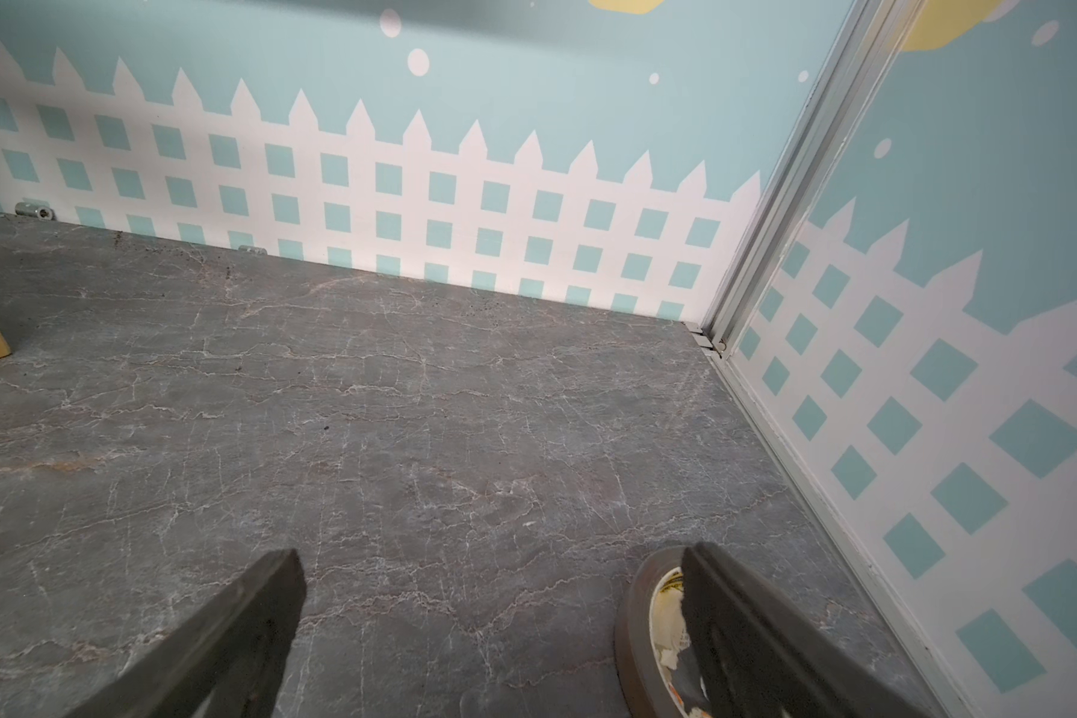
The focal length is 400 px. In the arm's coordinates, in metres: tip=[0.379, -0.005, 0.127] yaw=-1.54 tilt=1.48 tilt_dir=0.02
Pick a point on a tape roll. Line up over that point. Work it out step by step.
Tape roll: at (647, 625)
Going straight down, the gripper lands: below the picture
Gap right in the picture ~ 0.087 m
Gap up in the picture ~ 0.045 m
Picture right, in the arm's axes = (cos(yaw), sin(yaw)) = (cos(-1.54), sin(-1.54)) = (0.031, -1.000)
Picture up, in the arm's axes = (-sin(yaw), cos(yaw)) = (1.000, 0.031)
Move = gap right * picture right + gap up * picture up = 0.087 * (0.031, -1.000) + 0.045 * (1.000, 0.031) = (0.048, -0.086) m
Target = tip + move = (0.379, -0.005) + (0.048, -0.086) = (0.427, -0.091) m
Distance to move = sqrt(0.048**2 + (-0.086)**2) = 0.098 m
Lined up already (within 0.02 m)? 0.098 >= 0.02, so no
